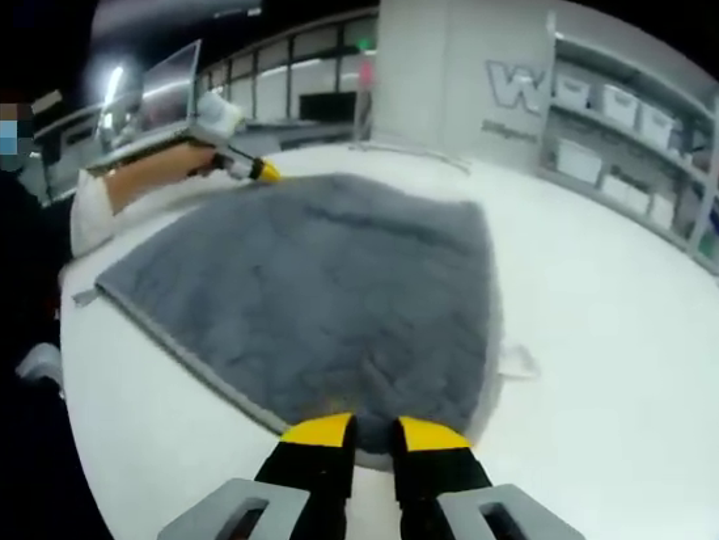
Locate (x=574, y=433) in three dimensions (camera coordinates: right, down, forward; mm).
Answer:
(124, 91, 102)

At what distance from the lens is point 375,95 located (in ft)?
8.831

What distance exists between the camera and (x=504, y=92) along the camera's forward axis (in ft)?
7.001

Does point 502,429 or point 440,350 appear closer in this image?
point 502,429

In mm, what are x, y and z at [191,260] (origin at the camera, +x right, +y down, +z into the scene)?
(-145, -11, 210)

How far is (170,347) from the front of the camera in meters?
0.135

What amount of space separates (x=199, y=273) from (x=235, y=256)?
35mm

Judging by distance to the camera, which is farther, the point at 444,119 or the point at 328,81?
the point at 328,81

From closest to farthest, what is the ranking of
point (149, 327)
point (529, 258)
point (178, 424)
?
1. point (178, 424)
2. point (149, 327)
3. point (529, 258)

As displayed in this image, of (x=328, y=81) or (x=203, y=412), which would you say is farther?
(x=328, y=81)

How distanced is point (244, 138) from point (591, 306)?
2669 mm

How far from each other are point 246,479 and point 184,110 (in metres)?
0.763

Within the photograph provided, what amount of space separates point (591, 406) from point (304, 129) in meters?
2.723

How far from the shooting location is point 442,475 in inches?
2.40

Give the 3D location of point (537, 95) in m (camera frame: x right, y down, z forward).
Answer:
(1.745, -1.799, 1.939)

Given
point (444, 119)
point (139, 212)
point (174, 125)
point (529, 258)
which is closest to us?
point (529, 258)

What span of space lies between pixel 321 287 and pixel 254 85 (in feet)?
19.048

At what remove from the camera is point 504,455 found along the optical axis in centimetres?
9.9

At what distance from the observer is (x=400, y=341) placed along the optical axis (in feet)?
0.478

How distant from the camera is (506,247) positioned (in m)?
0.299

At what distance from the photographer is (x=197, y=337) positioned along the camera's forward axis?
138mm

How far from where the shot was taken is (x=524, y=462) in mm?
94

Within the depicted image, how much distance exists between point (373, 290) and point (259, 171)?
0.331 metres
